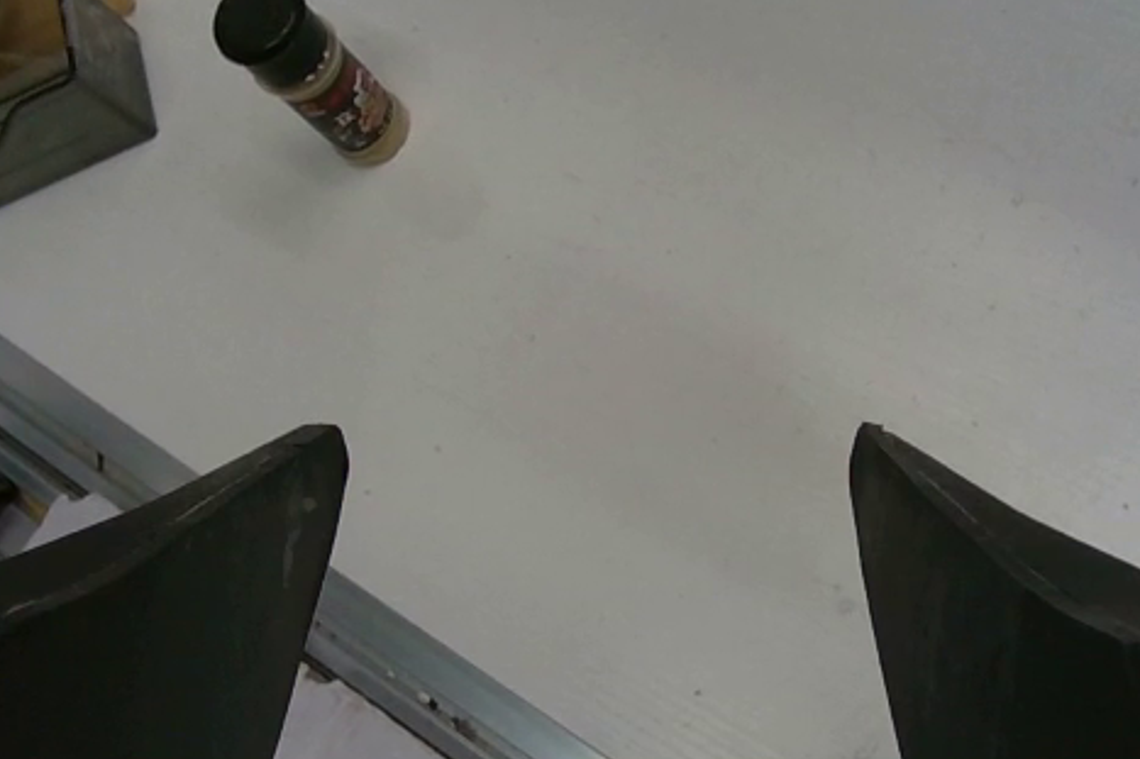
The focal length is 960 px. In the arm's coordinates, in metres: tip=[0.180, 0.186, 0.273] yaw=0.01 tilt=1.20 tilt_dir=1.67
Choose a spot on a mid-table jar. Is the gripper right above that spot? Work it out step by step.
Mid-table jar: at (308, 64)
Going straight down, the gripper lands at: (758, 565)
Offset right in the picture ≈ -0.172 m
Offset up in the picture ≈ 0.199 m
Picture right, in the arm's axes = (cos(yaw), sin(yaw)) = (cos(0.01), sin(0.01)) = (1.000, 0.010)
Picture up, in the arm's axes = (-sin(yaw), cos(yaw)) = (-0.010, 1.000)
Move = offset right * picture right + offset up * picture up = -0.172 * (1.000, 0.010) + 0.199 * (-0.010, 1.000) = (-0.174, 0.197) m
Goal = tip + move = (0.180, 0.186) + (-0.174, 0.197) = (0.006, 0.383) m
Distance to move = sqrt((-0.174)^2 + 0.197^2) = 0.263 m
Lined up (within 0.02 m)? 0.263 >= 0.02, so no
